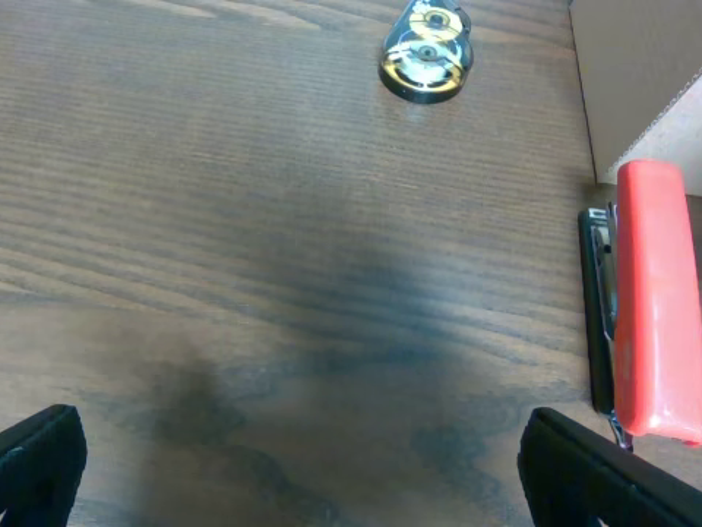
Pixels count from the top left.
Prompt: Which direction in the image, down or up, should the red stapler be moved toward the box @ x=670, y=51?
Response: up

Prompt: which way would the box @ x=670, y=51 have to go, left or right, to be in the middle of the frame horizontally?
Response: left

